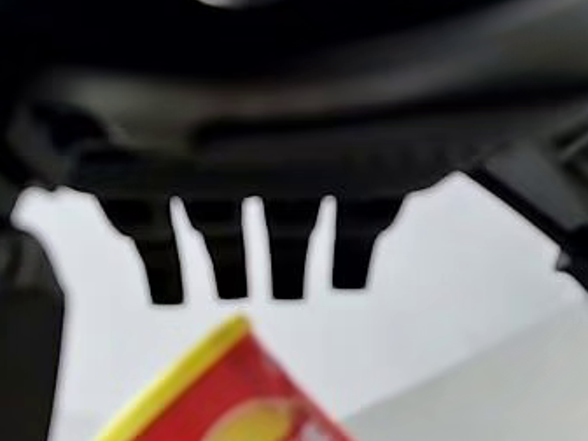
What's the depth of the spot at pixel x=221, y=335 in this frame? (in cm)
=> 14.1cm
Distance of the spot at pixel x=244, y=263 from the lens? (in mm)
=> 132mm
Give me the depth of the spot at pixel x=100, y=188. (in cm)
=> 7.5cm
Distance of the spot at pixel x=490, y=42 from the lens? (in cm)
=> 5.3cm
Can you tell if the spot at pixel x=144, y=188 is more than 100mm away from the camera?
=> no
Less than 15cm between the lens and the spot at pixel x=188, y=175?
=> yes
